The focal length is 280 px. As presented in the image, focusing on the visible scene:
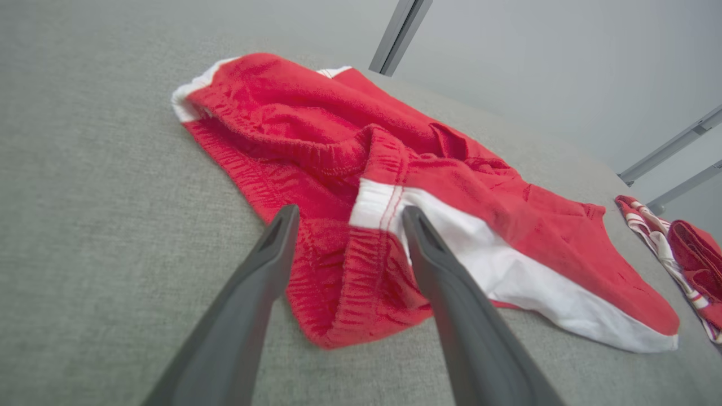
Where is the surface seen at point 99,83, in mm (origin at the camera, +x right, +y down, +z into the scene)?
(-159, -67, 162)

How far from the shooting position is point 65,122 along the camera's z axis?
13.7 cm

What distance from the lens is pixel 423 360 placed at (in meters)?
0.135

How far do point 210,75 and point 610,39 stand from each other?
90.3cm

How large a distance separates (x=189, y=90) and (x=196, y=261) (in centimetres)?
9.0

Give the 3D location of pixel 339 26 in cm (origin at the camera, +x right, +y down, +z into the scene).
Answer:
(-4.1, -34.4, 56.5)

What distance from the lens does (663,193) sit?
1.015 m

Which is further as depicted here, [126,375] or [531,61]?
[531,61]

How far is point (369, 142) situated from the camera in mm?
147

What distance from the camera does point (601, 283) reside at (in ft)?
0.560

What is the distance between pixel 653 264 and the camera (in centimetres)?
29.9

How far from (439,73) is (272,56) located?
1.952ft

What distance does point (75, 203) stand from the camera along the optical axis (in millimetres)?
115

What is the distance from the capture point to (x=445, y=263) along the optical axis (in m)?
0.078

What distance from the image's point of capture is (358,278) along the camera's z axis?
4.40 inches

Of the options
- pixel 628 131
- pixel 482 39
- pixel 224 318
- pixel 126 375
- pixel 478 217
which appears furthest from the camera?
pixel 628 131

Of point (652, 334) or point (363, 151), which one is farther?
point (652, 334)

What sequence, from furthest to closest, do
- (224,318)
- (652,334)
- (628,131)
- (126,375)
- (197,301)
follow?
(628,131) → (652,334) → (197,301) → (126,375) → (224,318)

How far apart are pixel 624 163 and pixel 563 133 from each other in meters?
0.399

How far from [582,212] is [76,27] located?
42.0 centimetres

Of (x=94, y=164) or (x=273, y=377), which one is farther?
(x=94, y=164)

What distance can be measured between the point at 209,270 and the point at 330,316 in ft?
0.186

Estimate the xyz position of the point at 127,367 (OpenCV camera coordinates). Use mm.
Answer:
(-80, 60, 91)
